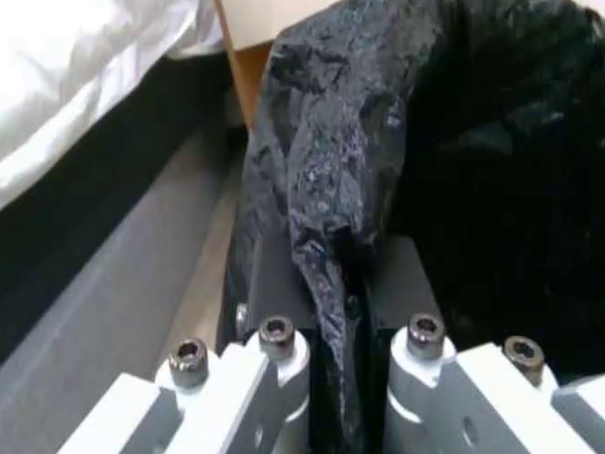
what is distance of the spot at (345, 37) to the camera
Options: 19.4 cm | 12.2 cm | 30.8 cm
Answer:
12.2 cm
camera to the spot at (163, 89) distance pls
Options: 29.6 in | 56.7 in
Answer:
29.6 in
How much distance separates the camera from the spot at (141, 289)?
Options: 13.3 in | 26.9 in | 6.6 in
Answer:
26.9 in
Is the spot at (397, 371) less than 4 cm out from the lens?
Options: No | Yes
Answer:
No
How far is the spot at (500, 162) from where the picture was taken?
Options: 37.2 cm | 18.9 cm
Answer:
18.9 cm
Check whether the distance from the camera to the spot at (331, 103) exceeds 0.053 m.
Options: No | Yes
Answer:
Yes
